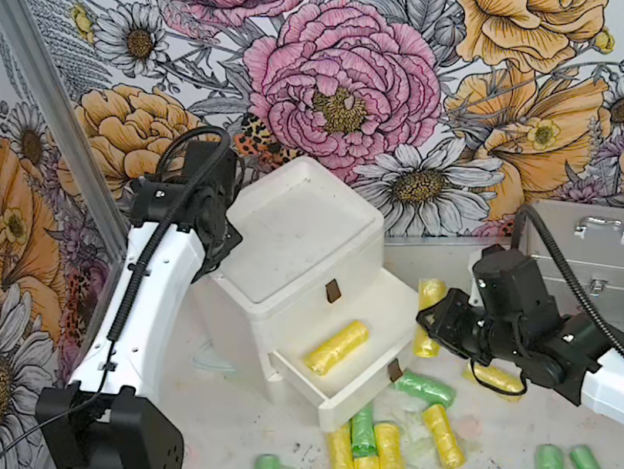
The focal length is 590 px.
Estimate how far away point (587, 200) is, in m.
1.210
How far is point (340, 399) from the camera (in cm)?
84.0
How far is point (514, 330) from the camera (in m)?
0.600
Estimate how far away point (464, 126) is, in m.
1.068
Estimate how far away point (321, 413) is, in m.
0.840
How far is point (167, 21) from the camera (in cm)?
92.1
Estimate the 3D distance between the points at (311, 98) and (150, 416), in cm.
70.2
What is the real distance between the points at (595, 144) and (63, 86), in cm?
95.4
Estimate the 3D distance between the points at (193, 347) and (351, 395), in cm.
37.9
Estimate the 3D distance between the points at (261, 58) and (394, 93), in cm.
23.0
